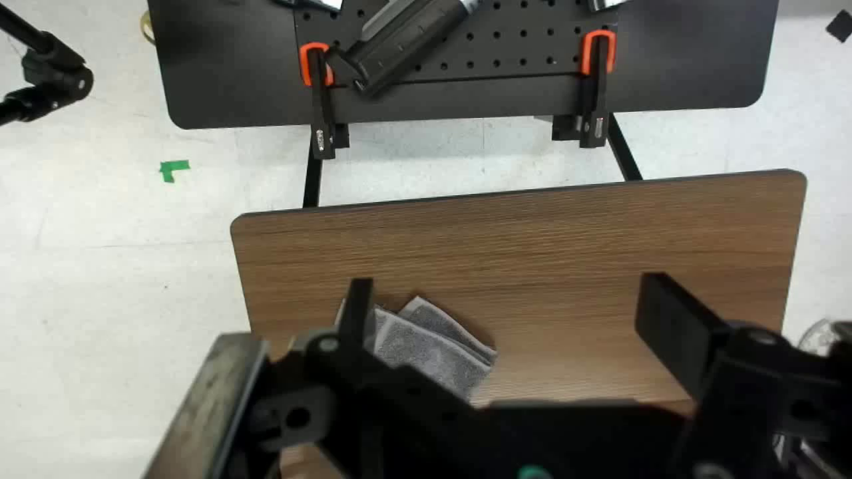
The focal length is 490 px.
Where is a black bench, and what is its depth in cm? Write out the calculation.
Location: (246, 86)
Edge pixels: (162, 79), (765, 79)
Apparent size = 765 - 162 = 603 px
Physical size ≈ 61.1 cm
Distance = focal length × physical size / apparent size = 490 × 61.1 / 603 = 49.7 cm
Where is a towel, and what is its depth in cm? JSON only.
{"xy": [426, 348], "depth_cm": 58.5}
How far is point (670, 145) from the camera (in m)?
1.16
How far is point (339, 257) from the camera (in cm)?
55.7
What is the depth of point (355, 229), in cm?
54.7
